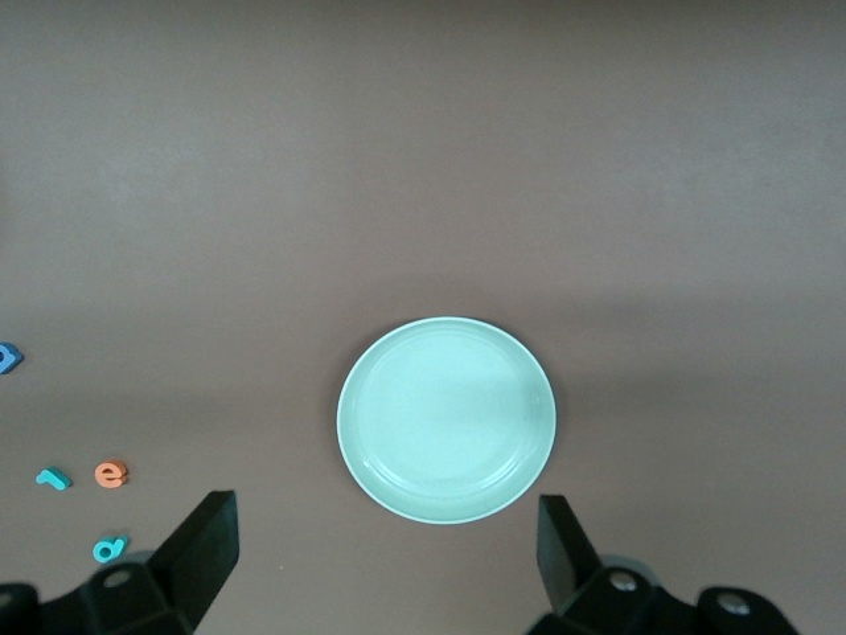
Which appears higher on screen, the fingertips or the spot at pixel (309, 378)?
In the photo, the spot at pixel (309, 378) appears higher than the fingertips.
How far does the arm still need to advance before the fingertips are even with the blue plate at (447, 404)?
Roughly 31.2 centimeters.
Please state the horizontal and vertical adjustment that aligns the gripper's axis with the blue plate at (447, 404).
You'd move 3.4 centimeters right and 5.6 centimeters down.
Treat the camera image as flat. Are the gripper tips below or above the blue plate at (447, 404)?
The gripper tips appear below the blue plate at (447, 404) in the camera image.
